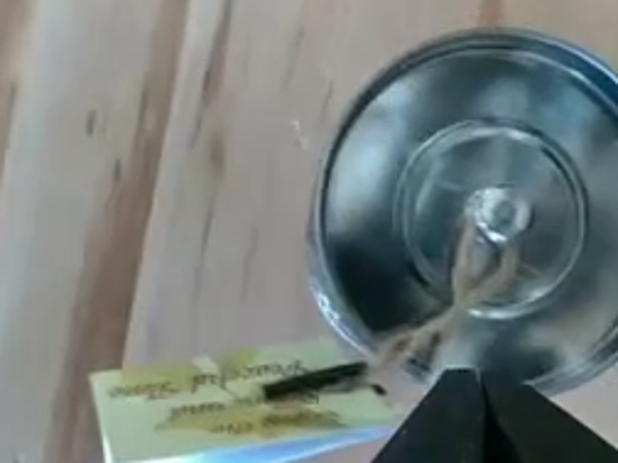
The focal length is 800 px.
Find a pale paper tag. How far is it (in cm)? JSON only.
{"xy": [192, 427], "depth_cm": 13.5}
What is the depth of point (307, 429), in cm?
13.9
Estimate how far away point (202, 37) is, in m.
0.241
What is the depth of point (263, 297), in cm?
24.2
